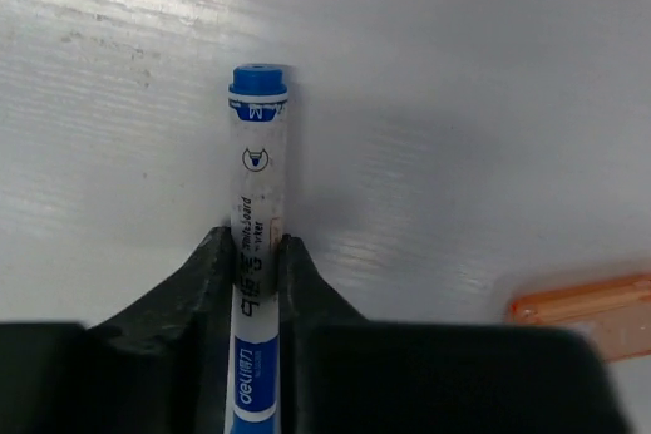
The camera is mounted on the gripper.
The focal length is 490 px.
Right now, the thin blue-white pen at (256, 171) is 3.2 centimetres from the gripper tips.
